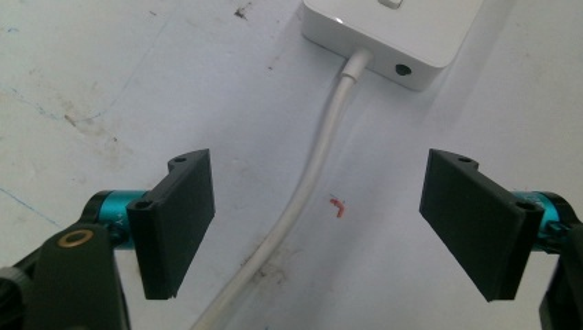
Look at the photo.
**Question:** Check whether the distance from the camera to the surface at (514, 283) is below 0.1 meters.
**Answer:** Yep

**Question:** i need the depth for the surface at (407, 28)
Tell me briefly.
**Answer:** Estimated at 0.15 meters.

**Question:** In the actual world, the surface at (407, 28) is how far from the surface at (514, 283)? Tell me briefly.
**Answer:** My estimate is 0.13 meters.

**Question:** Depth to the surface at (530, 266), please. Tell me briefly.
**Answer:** 0.16 meters, roughly.

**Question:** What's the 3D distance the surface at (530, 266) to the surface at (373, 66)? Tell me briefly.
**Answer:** My estimate is 0.14 meters.

